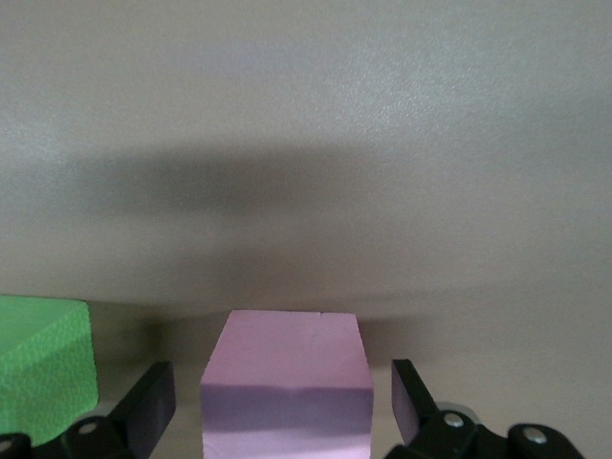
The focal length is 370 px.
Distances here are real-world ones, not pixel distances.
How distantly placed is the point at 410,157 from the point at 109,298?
160mm

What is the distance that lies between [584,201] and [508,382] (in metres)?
0.097

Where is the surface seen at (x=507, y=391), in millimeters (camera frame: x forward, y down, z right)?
(191, 84, 104)

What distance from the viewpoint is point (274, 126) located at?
161mm

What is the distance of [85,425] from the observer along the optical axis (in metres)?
0.102

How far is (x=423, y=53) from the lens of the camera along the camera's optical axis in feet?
0.500

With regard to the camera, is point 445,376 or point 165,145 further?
point 445,376

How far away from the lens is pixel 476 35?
0.150 meters

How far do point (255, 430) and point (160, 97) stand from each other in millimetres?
140

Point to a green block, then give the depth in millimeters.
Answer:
(43, 369), 161 millimeters

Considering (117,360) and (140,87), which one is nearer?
(140,87)

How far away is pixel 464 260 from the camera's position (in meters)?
0.174

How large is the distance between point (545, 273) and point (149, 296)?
0.192 metres

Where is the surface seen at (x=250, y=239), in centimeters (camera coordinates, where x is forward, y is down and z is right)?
(17.4, 0.4, -2.7)

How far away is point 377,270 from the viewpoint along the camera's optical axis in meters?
0.176

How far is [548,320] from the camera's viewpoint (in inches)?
7.10

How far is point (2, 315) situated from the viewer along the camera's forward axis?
16.9 centimetres

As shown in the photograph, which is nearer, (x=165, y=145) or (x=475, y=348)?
(x=165, y=145)
